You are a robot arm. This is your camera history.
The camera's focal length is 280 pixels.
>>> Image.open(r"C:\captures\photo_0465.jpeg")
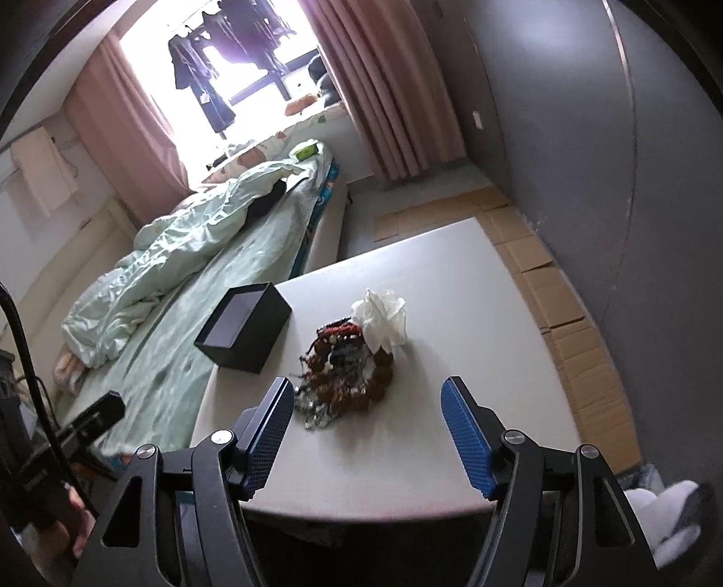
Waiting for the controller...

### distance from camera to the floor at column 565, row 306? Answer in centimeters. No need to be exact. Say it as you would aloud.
Sixty-eight centimetres

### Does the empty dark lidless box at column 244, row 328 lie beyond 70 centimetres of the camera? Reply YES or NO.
NO

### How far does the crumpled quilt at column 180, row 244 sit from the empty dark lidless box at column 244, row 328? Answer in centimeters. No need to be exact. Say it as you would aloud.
Seventy centimetres

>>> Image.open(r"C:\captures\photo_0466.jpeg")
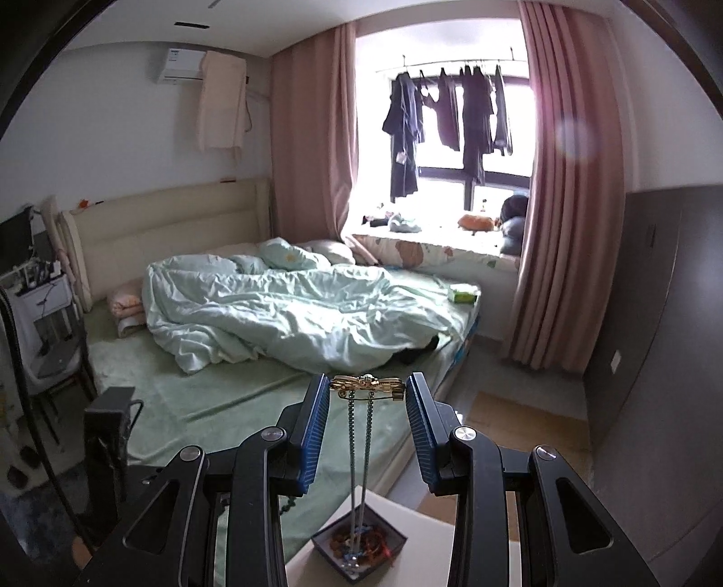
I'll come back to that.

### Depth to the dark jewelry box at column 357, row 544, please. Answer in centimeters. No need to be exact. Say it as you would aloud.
Thirty-three centimetres

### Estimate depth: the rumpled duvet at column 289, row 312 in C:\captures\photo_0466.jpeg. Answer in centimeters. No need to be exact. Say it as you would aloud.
Ninety-eight centimetres

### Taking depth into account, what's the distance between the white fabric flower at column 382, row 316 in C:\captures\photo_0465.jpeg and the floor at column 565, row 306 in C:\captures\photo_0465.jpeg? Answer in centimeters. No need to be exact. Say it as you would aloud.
Seventy-two centimetres

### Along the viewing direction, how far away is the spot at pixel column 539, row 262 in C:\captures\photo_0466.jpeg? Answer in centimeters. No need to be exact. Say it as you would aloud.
One hundred twenty-eight centimetres

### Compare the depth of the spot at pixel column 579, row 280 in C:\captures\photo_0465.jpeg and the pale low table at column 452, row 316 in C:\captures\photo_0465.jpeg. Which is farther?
The spot at pixel column 579, row 280 in C:\captures\photo_0465.jpeg

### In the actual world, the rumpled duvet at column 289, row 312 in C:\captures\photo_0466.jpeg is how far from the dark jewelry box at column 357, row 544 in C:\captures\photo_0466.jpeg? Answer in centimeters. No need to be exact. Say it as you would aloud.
Seventy-nine centimetres

